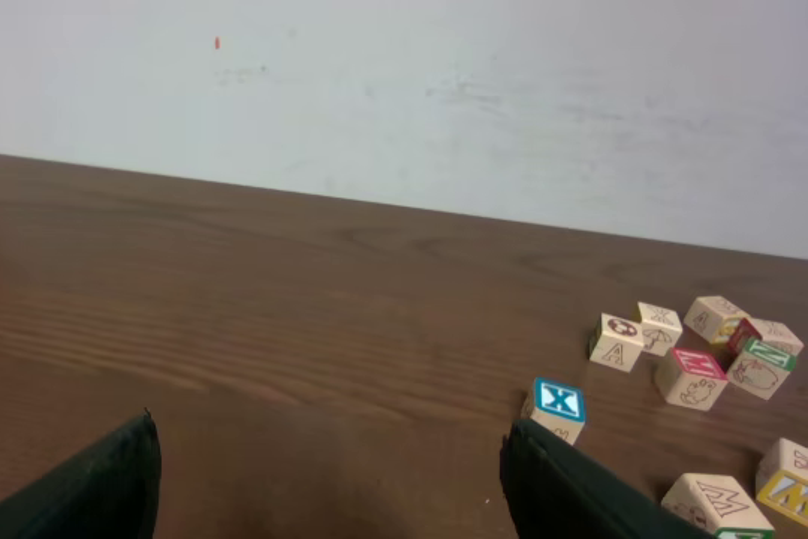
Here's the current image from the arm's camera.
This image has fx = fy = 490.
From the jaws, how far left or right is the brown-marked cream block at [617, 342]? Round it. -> right by 9 inches
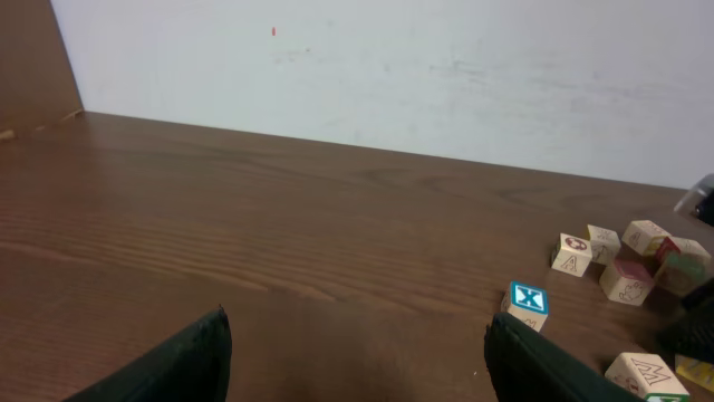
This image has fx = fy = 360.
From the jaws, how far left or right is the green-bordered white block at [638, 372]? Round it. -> right by 8 inches
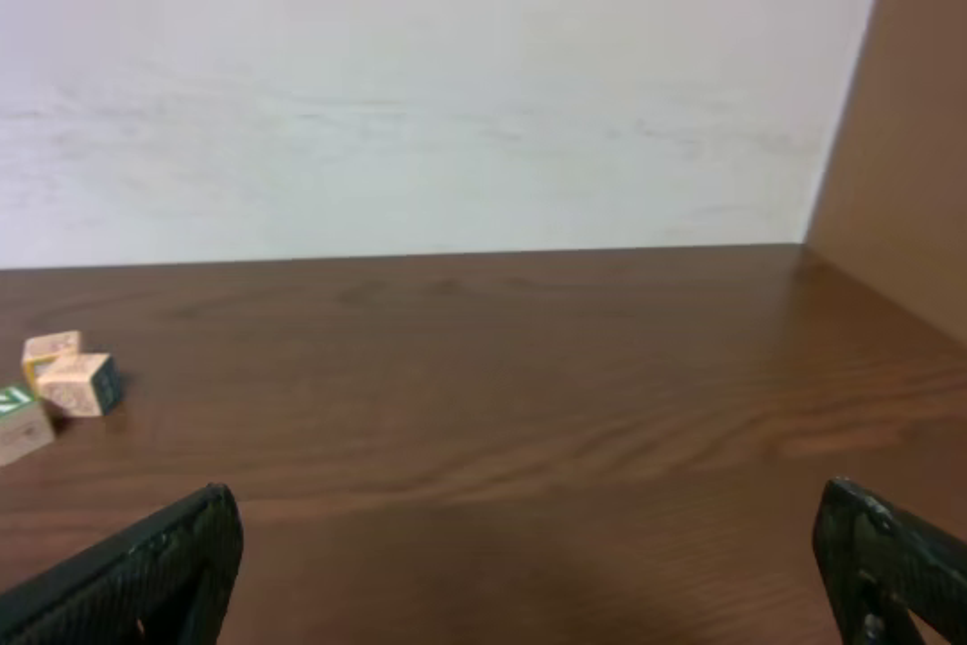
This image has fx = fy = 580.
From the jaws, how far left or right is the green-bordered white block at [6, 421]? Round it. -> left by 11 inches
